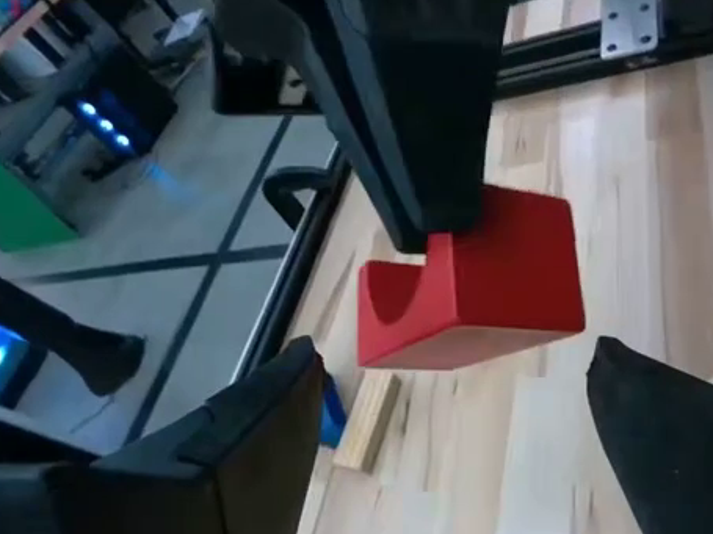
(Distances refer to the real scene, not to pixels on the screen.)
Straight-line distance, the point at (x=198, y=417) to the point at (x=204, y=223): 99in.
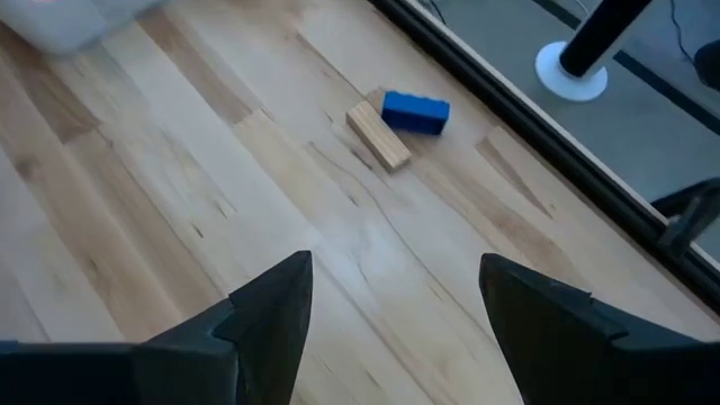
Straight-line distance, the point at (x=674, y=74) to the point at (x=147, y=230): 79in.
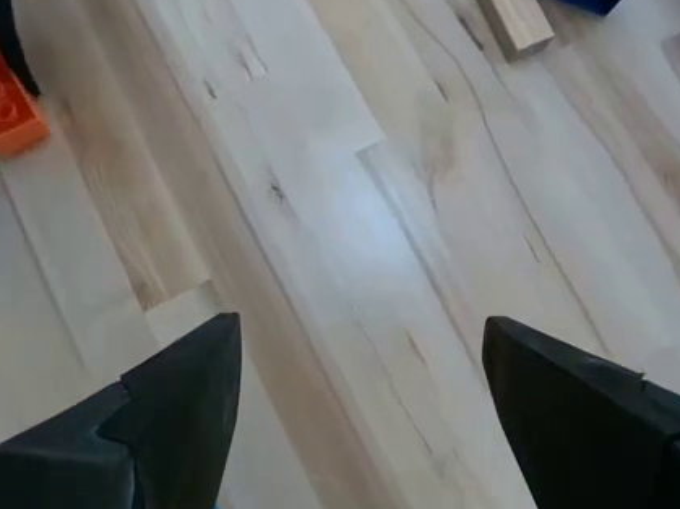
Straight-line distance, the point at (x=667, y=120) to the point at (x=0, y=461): 15in.
